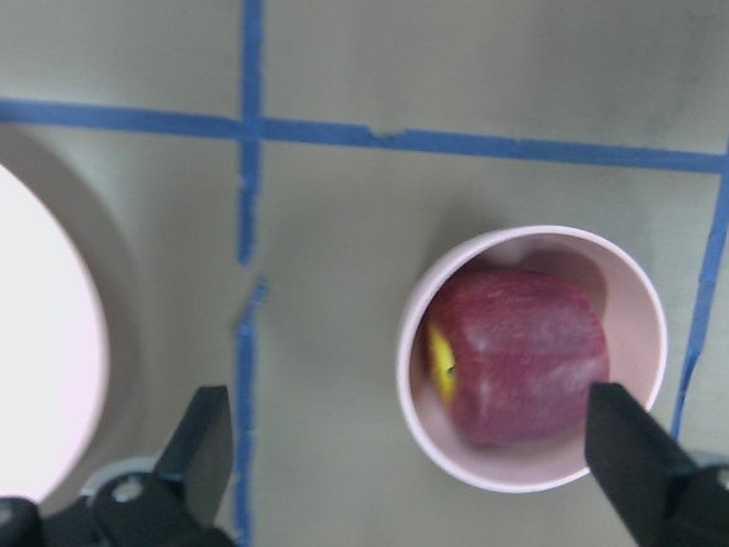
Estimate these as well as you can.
How far back from the lens is point (x=223, y=178) in cm? Answer: 27.0 centimeters.
how much further back is point (x=483, y=523) compared to point (x=1, y=395)
Answer in cm. Answer: 6.0 centimeters.
distance from point (x=1, y=395) to point (x=203, y=64) in cm? Answer: 18.0 centimeters.
Compute the norm of the vector from point (x=525, y=12) to point (x=483, y=523). Answer in cm. Answer: 27.0 centimeters.
In this picture, how far from the camera is point (x=62, y=314) in cm? Answer: 26.7 centimeters.
From the camera, how far is point (x=525, y=12) in cm? Answer: 26.9 centimeters.
